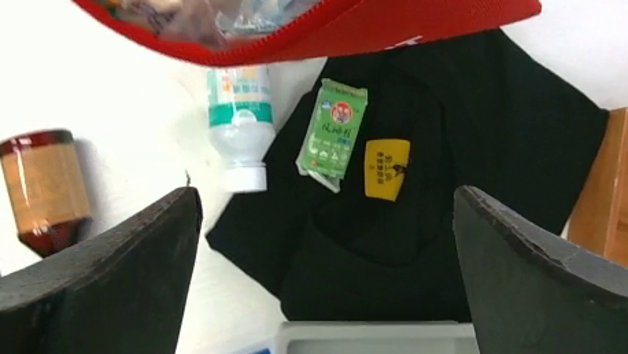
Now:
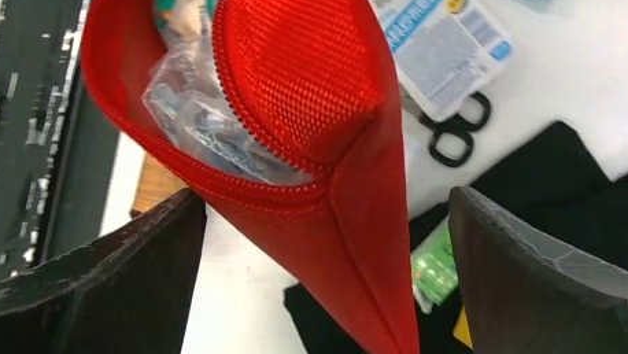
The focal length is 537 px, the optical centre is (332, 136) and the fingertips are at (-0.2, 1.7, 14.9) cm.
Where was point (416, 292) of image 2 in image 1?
[317, 177]
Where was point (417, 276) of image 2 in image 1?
[313, 163]
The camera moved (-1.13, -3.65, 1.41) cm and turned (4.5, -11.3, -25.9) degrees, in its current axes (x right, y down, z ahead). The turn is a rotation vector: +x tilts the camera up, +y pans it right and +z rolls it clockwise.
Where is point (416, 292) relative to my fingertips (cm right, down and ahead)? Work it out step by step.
In image 1: (317, 177)
Lens distortion: small
With the camera's turn undone = (317, 177) rotated by (-4.5, 11.3, 25.9) degrees = (394, 232)
Disparity in y = 232 − 292 = -60 px
Pixels from centre = 232 − 136 = 96 px
Depth = (focal length × move down − pixels from centre × move ahead) / disparity = (537 × (-3.65) − 96 × 1.41) / (-60) = (-1960.05 − 135.36) / (-60) = -2095.41 / (-60) = 34.9 cm
Right of the camera = (x − centre x) × depth / focal length = (416 − 332) × 34.9 / 537 = 5.5 cm
Down from the camera = (y − centre y) × depth / focal length = (292 − 136) × 34.9 / 537 = 10.1 cm
From the fingertips = (right, down, depth) − fingertips = (5.5, 10.1, 34.9) − (-0.2, 1.7, 14.9) = (5.7, 8.4, 20.0) cm
If I closed now, would that point be between the fingertips? no
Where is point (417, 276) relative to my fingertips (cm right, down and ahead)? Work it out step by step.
In image 1: (313, 163)
Lens distortion: small
With the camera's turn undone = (313, 163) rotated by (-4.5, 11.3, 25.9) degrees = (397, 217)
Disparity in y = 217 − 276 = -59 px
Pixels from centre = 217 − 136 = 81 px
Depth = (focal length × move down − pixels from centre × move ahead) / disparity = (537 × (-3.65) − 81 × 1.41) / (-59) = (-1960.05 − 114.21) / (-59) = -2074.26 / (-59) = 35.2 cm
Right of the camera = (x − centre x) × depth / focal length = (417 − 332) × 35.2 / 537 = 5.6 cm
Down from the camera = (y − centre y) × depth / focal length = (276 − 136) × 35.2 / 537 = 9.2 cm
From the fingertips = (right, down, depth) − fingertips = (5.6, 9.2, 35.2) − (-0.2, 1.7, 14.9) = (5.8, 7.5, 20.3) cm
If I closed now, would that point be between the fingertips? no
